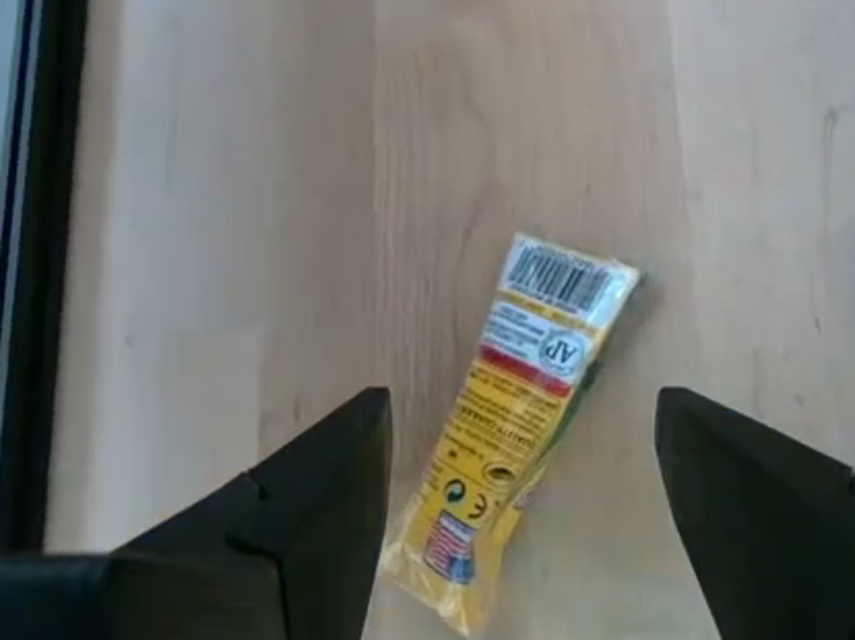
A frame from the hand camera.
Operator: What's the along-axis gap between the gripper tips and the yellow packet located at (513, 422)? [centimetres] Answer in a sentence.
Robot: To be level with the yellow packet located at (513, 422), the gripper must still advance 4 centimetres.
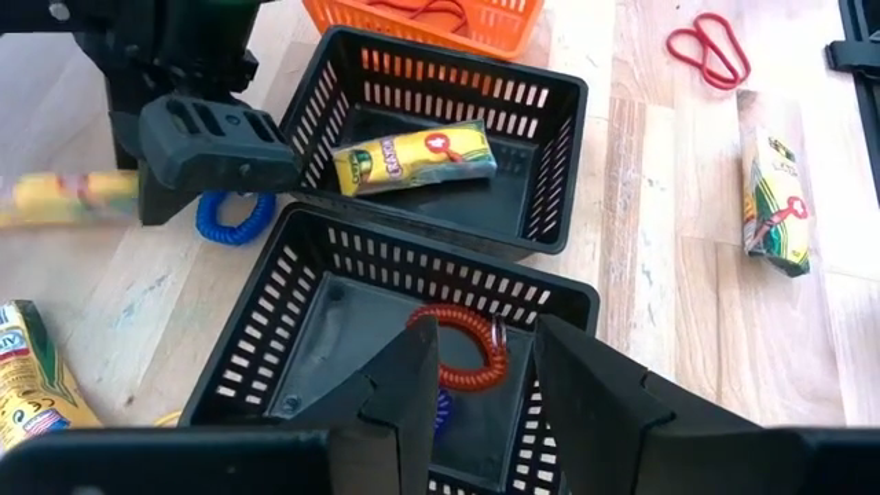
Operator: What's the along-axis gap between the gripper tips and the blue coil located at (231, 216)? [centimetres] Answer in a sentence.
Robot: To be level with the blue coil located at (231, 216), the gripper must still advance 16 centimetres.
